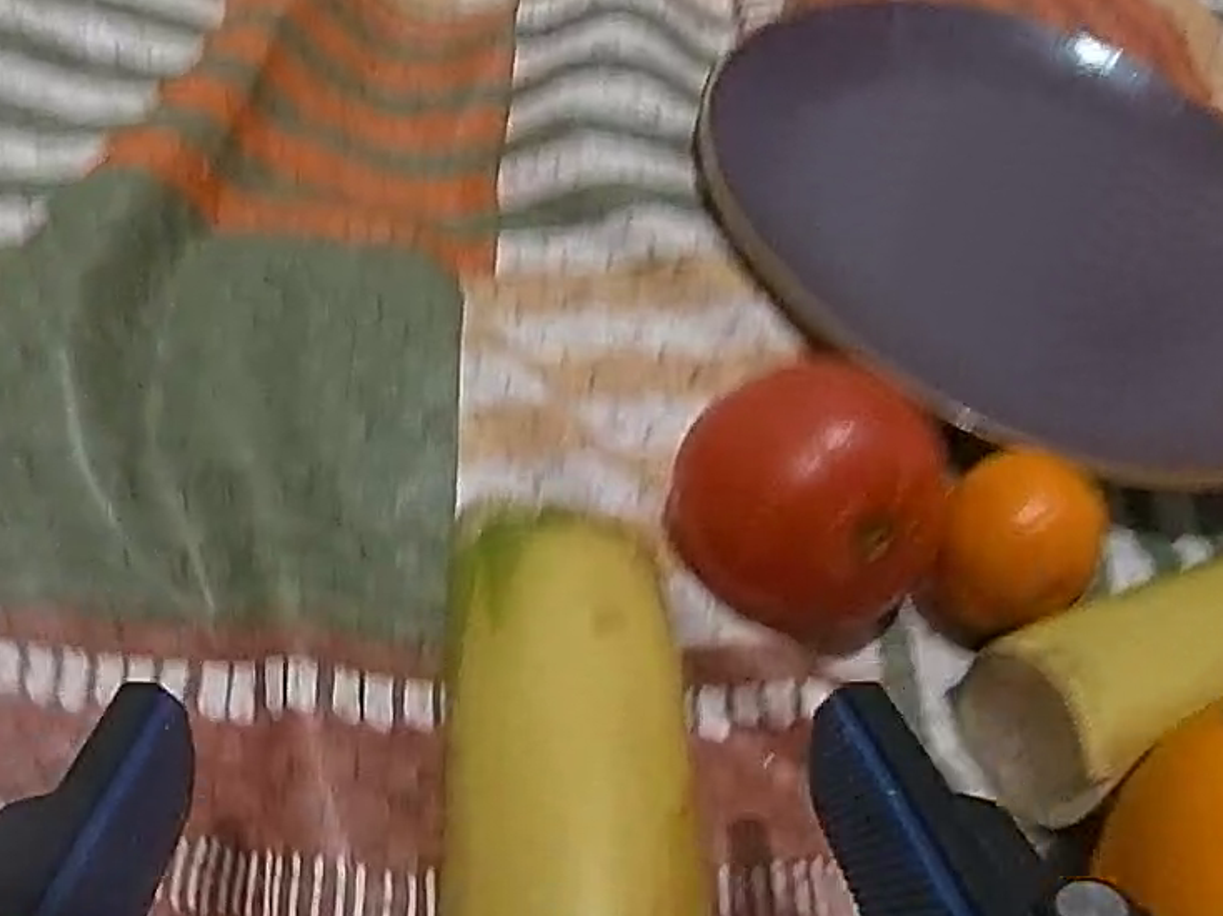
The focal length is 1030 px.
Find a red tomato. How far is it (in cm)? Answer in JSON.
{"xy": [803, 488], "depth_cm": 15.2}
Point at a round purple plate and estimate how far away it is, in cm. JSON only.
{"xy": [970, 195], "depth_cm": 24.7}
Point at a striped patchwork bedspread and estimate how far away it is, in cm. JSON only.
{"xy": [72, 285], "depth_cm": 19.1}
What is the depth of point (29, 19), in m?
0.265
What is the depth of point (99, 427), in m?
0.181
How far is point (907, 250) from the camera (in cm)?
23.3
